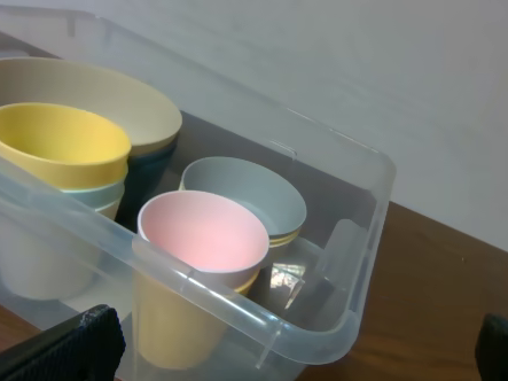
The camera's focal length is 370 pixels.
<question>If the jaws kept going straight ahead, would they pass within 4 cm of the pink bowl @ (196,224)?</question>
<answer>No.</answer>
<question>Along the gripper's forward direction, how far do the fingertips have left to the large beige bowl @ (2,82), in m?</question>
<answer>0.250 m.</answer>
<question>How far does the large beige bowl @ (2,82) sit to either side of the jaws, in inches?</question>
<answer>Looks like 9.7 in to the left.</answer>
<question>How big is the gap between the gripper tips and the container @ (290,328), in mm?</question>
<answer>41 mm in a straight line.</answer>
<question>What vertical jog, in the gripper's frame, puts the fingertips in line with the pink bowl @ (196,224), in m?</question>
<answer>You'd move 0.035 m down.</answer>
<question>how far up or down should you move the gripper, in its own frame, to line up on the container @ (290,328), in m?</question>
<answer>It's 0.026 m down.</answer>
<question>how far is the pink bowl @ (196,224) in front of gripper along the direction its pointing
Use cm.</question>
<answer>About 13.2 cm along the axis.</answer>
